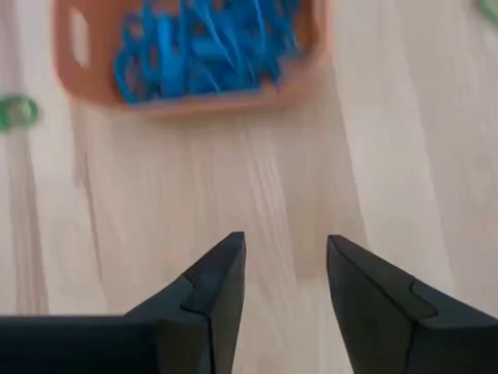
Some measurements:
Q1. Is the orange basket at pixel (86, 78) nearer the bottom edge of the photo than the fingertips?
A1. No.

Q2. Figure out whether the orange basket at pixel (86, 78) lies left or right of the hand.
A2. Easy: left.

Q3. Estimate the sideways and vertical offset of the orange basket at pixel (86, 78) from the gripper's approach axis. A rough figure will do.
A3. You'd move 5 inches to the left and 2 inches up.

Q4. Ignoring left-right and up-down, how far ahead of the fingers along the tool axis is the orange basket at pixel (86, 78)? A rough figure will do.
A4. The orange basket at pixel (86, 78): 5 inches.

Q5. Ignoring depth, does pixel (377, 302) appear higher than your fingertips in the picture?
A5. No.

